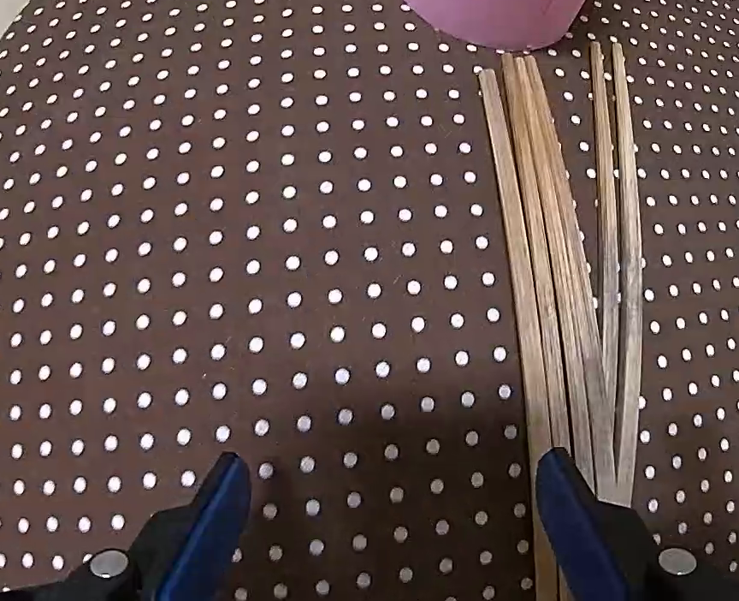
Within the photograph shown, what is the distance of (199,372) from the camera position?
14.4 cm

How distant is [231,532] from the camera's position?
0.099m

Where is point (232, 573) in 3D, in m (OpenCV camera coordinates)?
(-0.039, 0.075, 0.129)

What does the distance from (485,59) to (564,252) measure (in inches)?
3.28

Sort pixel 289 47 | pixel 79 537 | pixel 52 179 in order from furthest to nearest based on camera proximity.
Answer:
1. pixel 289 47
2. pixel 52 179
3. pixel 79 537

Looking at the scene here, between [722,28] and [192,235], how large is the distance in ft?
0.931

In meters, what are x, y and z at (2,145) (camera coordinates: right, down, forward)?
(-0.141, -0.060, 0.160)

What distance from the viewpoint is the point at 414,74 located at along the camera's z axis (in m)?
0.179

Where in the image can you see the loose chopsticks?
[560,343]

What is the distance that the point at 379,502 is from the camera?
0.452ft

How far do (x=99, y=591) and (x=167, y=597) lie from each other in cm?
1.1

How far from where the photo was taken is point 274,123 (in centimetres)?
16.8

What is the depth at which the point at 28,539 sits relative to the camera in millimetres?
125

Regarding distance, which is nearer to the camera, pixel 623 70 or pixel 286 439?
pixel 286 439

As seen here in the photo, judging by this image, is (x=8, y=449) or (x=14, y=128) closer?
(x=8, y=449)

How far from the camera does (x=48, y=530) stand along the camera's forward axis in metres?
0.127

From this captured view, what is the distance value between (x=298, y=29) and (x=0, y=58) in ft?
0.442

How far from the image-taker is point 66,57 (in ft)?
0.568
